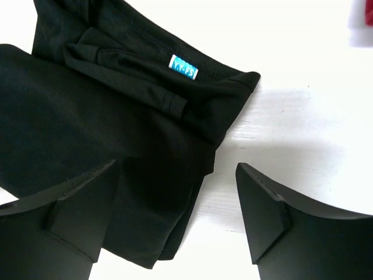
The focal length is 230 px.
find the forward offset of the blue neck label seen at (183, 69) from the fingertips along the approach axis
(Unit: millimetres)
86 mm

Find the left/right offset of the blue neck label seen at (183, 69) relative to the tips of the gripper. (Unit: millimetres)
right: 3 mm

